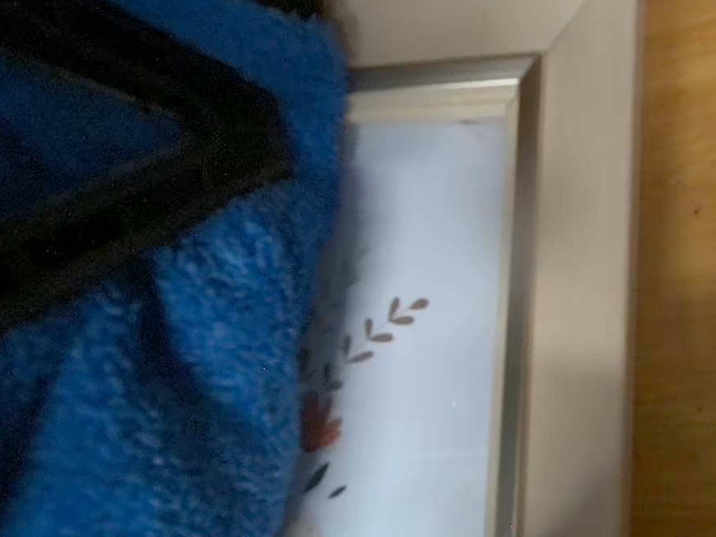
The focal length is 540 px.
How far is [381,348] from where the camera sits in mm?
109

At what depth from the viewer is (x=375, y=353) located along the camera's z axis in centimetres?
11.0

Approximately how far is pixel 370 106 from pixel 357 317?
0.041 m

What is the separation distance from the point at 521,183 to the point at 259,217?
0.046m

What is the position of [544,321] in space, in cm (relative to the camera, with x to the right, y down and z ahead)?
(3.1, 0.8, 8.8)

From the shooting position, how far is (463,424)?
0.098 m

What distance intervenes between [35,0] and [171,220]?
2.8 centimetres

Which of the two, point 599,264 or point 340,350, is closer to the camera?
point 599,264

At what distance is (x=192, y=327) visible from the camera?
9.7cm

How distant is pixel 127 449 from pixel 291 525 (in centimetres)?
4.0

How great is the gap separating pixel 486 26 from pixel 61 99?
6.9 centimetres

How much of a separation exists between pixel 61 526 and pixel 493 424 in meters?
0.062

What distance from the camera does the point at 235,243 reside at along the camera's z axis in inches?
3.93

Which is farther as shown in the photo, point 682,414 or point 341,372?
point 341,372

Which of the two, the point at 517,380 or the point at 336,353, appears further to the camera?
the point at 336,353

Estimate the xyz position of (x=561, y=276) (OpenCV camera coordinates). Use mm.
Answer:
(34, 1, 88)

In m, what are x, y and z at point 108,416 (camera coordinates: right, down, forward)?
(-0.033, 0.020, 0.087)

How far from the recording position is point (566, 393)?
83 mm

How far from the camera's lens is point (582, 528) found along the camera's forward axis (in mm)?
76

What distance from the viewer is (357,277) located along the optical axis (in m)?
0.115

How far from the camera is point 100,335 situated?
0.091 m
